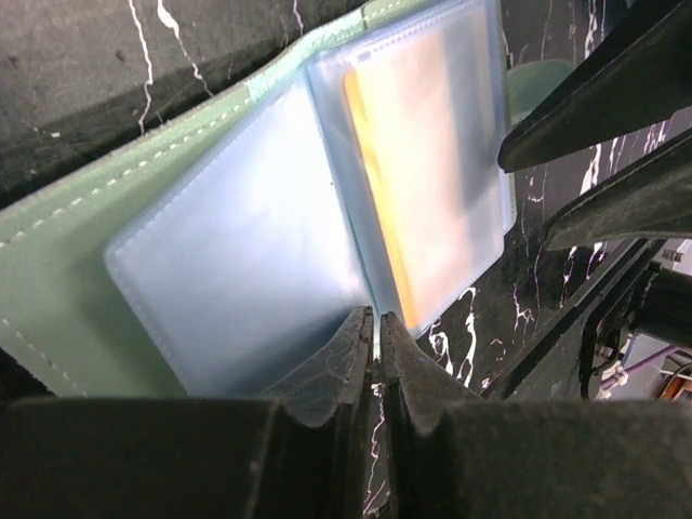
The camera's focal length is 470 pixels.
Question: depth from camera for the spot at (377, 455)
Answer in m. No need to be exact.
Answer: That's 0.19 m.

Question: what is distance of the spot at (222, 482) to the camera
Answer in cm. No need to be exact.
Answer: About 3 cm.

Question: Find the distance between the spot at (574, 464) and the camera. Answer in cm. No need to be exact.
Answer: About 3 cm.

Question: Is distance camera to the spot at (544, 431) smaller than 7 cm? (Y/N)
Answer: Y

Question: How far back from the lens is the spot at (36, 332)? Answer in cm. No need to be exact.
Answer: 9 cm, roughly.

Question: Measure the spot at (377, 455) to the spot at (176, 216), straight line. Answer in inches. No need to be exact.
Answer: 5 in or so.

